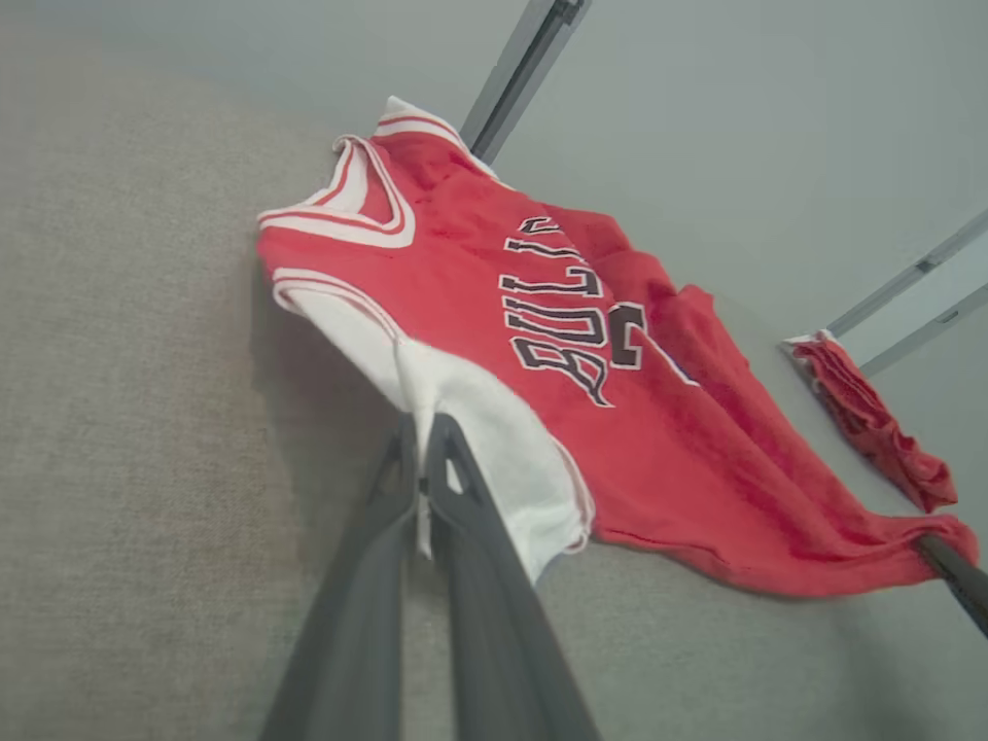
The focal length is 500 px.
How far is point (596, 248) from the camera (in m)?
0.35
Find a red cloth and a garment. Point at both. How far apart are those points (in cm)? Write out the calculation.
Red cloth: at (909, 466), depth ≈ 42.9 cm
Garment: at (479, 274), depth ≈ 28.9 cm
Offset in the image plane ≈ 41.7 cm
Depth offset = 42.9 − 28.9 = 14.0 cm
Straight-line distance = √(offset in the image plane² + depth offset²) = √(41.7² + 14.0²) = 44.0 cm
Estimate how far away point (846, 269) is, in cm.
98.6
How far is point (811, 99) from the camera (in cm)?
69.9
